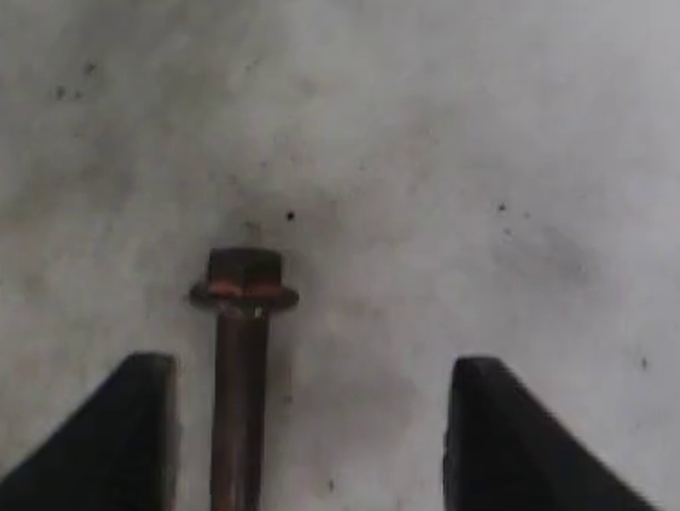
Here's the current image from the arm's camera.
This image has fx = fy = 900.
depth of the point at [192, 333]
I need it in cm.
Maybe 18.1 cm.
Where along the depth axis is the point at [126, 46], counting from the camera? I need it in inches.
Roughly 6.9 in.
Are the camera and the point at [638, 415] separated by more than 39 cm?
No
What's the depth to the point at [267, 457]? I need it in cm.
Its depth is about 18.6 cm.
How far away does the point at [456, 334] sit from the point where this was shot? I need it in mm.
Around 196 mm.
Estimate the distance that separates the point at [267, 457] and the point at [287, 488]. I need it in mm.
About 8 mm apart.
